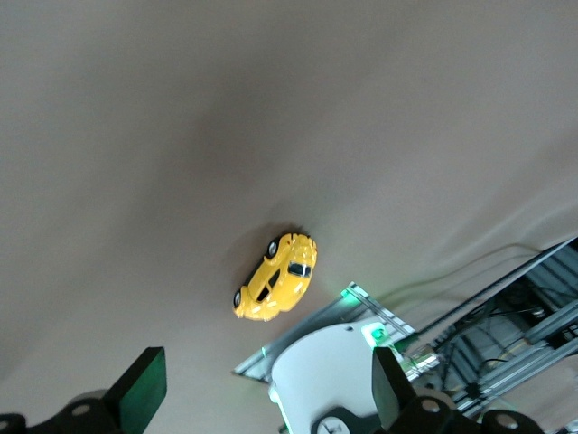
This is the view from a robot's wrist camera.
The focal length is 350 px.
To grasp the yellow beetle car, what opening width is needed?
a: 1 in
b: 4 in
c: 2 in
d: 3 in
c
Measure longest side of the yellow beetle car.
a: 4 in
b: 7 in
a
What's the z-distance of the yellow beetle car from the camera?
a: 12 in
b: 4 in
c: 7 in
d: 23 in
a
